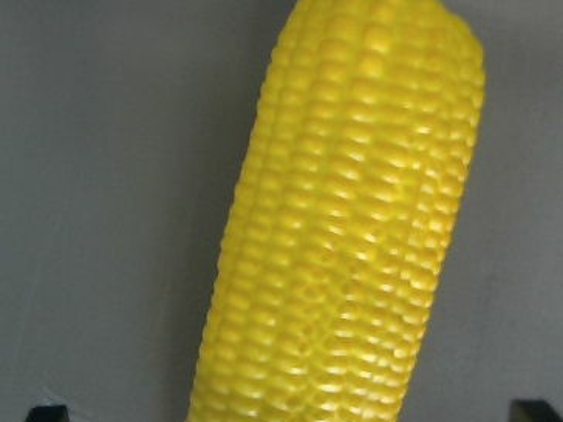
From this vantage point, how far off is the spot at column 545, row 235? 20 cm
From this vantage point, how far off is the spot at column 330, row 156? 15 cm
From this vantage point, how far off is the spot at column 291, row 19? 17 cm
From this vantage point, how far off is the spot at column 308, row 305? 15 cm
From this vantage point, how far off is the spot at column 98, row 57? 19 cm
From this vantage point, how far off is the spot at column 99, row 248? 19 cm
